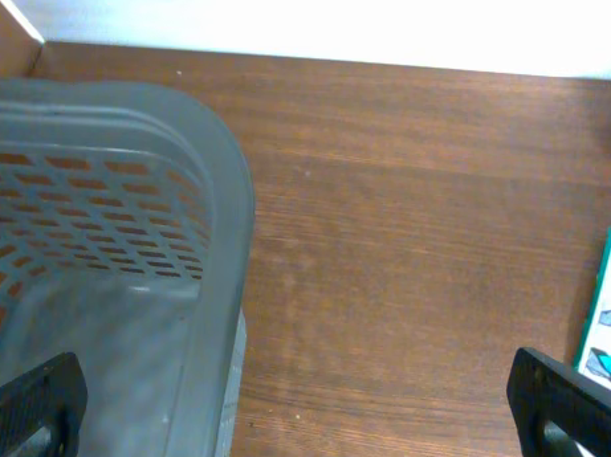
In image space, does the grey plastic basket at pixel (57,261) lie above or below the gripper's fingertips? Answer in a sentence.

In the picture, the grey plastic basket at pixel (57,261) is above the gripper's fingertips.

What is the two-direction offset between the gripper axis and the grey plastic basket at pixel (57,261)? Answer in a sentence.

Move 243 millimetres left and 151 millimetres down.

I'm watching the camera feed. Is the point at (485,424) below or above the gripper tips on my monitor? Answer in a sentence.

The point at (485,424) appears below the gripper tips in the shot.

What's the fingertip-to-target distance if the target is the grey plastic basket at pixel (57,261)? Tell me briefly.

About 413 millimetres.

